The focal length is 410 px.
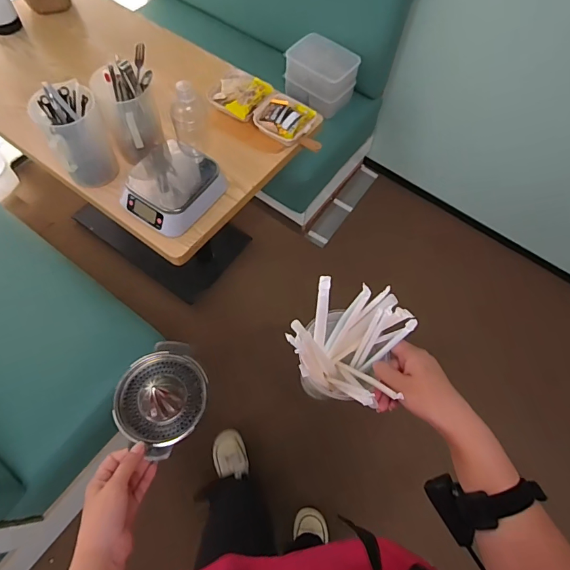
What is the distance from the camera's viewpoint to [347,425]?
56.42 inches

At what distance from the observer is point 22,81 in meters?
1.16

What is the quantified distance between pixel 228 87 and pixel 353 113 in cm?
60.3

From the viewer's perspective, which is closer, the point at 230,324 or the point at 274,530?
the point at 274,530

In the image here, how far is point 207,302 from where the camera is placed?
1.65 metres

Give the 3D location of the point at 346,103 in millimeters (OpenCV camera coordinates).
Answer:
(226, -668, 1496)

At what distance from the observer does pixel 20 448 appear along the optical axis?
1.00 m

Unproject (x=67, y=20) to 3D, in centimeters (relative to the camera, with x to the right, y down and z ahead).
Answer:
(-69.2, -84.2, 129.4)

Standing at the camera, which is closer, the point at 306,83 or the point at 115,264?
the point at 306,83

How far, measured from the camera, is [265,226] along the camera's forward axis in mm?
1762

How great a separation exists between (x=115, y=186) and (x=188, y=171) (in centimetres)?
21.1

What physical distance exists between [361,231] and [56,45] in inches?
50.00

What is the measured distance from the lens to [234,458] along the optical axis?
1319mm

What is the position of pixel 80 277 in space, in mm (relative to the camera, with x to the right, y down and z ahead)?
(-604, -23, 1200)

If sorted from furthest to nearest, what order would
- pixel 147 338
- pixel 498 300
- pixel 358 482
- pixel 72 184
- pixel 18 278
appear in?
pixel 498 300, pixel 358 482, pixel 147 338, pixel 18 278, pixel 72 184

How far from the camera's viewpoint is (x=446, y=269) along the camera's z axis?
1889 mm

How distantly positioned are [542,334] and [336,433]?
1130 millimetres

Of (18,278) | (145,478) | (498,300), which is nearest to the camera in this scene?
(145,478)

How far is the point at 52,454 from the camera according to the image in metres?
1.05

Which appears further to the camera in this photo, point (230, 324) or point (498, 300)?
point (498, 300)

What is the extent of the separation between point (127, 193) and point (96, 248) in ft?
3.13

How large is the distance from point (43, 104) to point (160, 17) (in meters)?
1.30

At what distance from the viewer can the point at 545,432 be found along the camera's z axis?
195.0 centimetres
